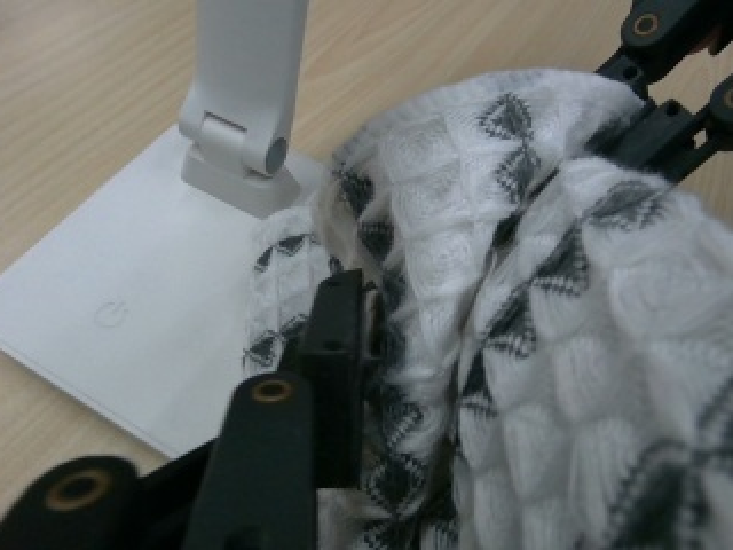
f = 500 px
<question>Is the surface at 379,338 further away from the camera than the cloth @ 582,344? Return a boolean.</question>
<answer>True</answer>
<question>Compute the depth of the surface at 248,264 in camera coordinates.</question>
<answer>7.0 inches</answer>
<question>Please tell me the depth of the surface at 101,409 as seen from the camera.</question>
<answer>5.8 inches</answer>
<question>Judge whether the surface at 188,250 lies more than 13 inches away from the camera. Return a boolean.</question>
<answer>False</answer>
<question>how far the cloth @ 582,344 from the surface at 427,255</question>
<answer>1.2 inches</answer>
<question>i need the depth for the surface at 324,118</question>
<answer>9.8 inches</answer>
